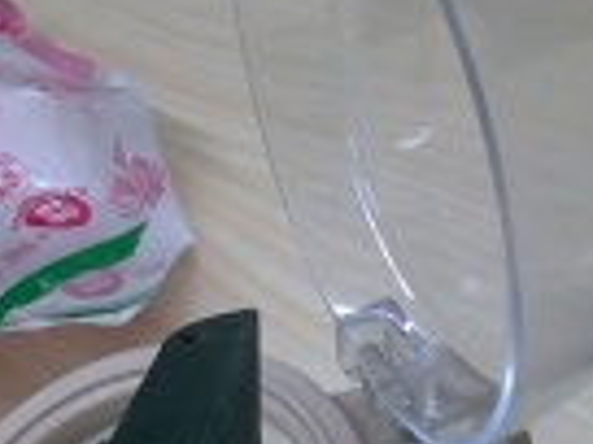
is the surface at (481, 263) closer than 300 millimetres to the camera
yep
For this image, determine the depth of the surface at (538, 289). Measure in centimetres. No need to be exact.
about 9 centimetres
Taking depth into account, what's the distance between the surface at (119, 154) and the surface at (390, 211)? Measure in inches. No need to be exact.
about 7 inches
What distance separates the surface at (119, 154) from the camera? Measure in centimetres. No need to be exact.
about 30 centimetres
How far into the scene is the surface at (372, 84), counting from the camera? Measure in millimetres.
about 147 millimetres
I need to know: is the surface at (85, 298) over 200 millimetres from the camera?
yep
